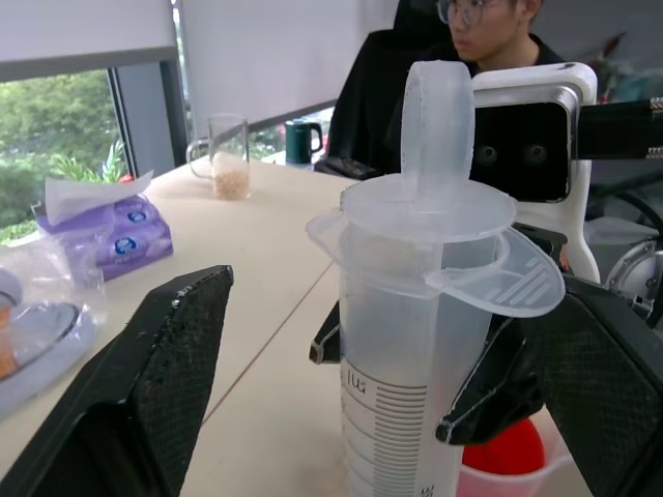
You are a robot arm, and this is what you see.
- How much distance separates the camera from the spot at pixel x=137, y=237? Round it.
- 44cm
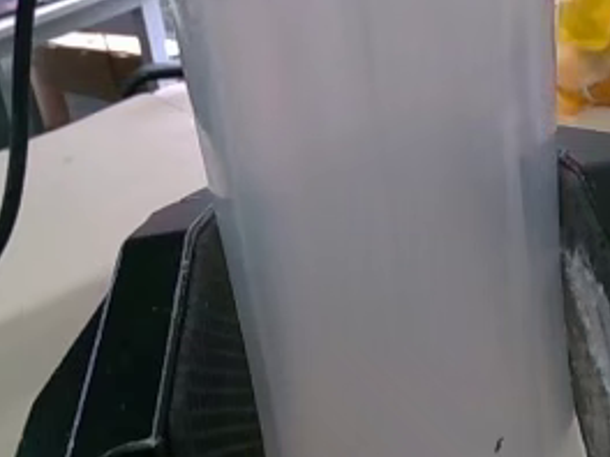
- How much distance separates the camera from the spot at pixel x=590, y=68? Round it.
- 43cm
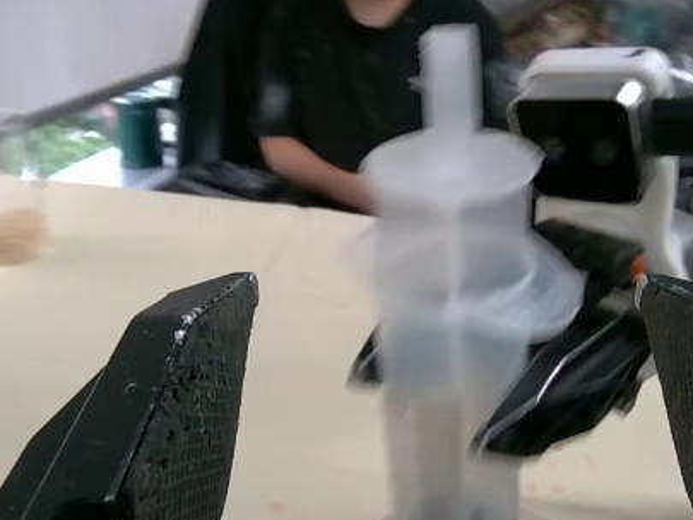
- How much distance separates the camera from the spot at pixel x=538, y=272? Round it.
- 15cm
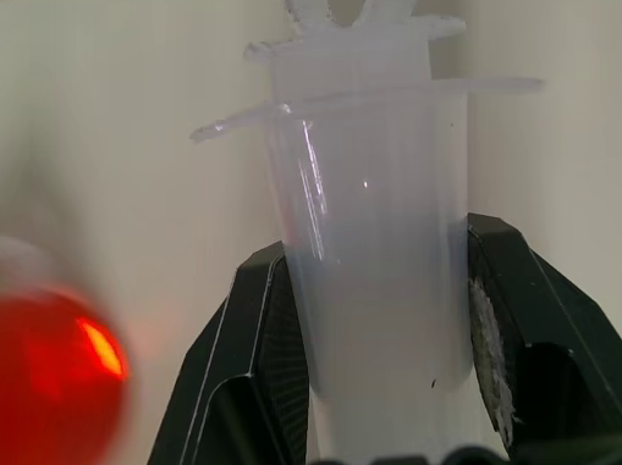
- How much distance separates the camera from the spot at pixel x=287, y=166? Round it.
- 8cm
